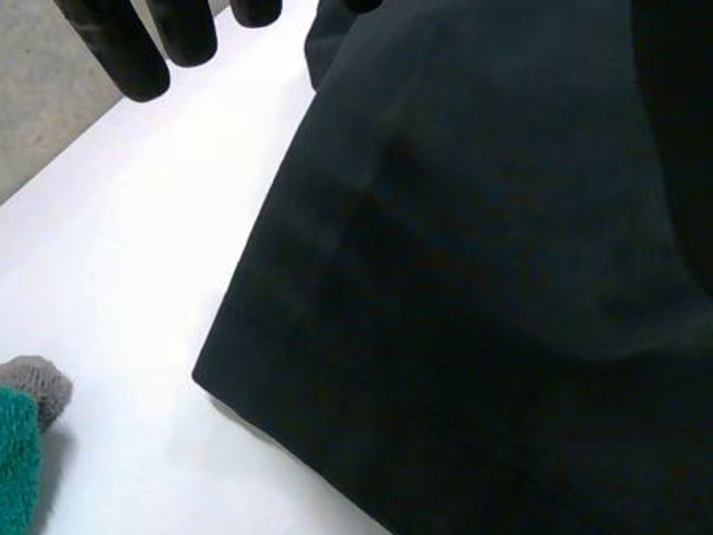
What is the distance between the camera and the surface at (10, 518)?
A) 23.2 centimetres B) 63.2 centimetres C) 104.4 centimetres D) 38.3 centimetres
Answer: A
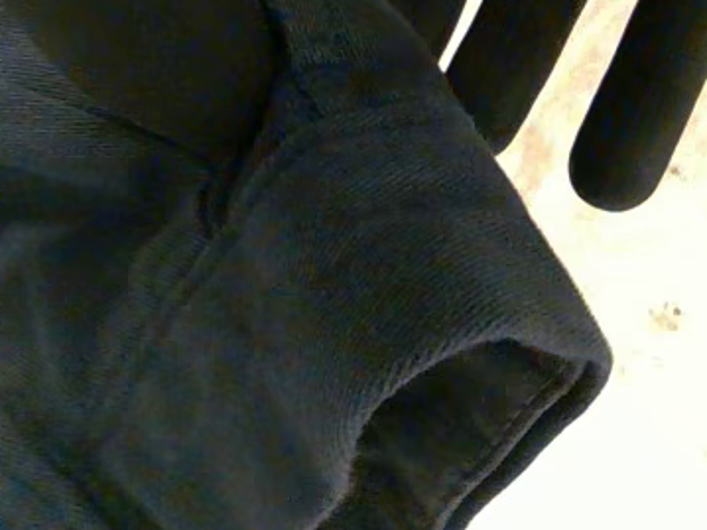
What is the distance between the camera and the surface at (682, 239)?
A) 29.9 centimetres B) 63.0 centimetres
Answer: B
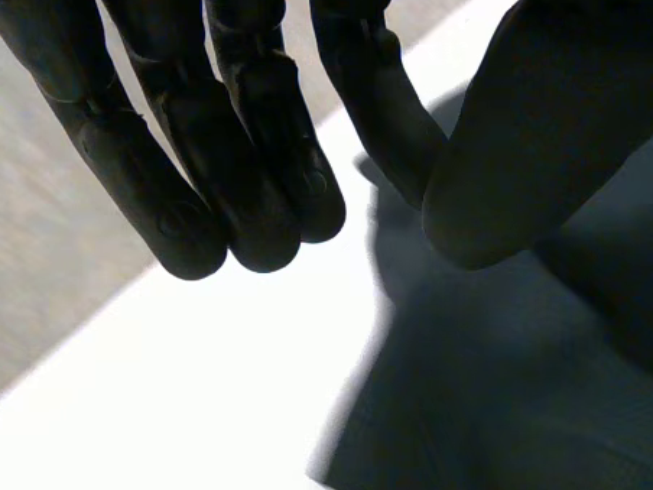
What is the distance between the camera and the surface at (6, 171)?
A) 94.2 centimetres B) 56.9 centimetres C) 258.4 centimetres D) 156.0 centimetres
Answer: B
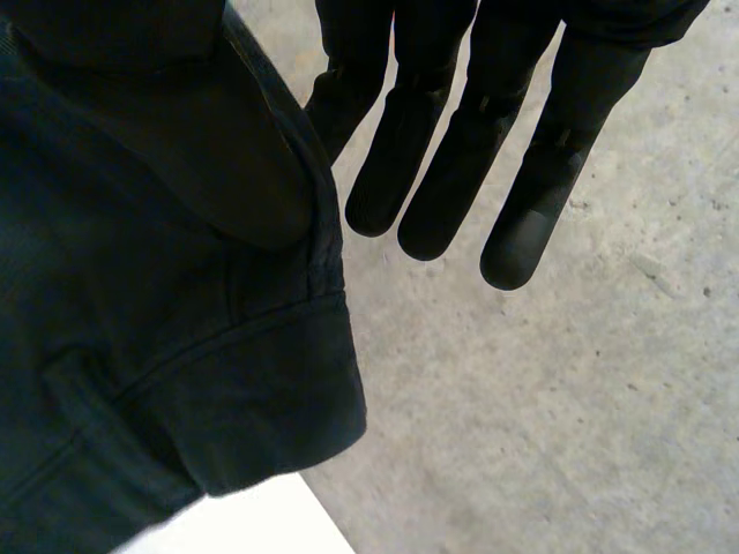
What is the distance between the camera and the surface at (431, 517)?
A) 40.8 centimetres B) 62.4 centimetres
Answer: B
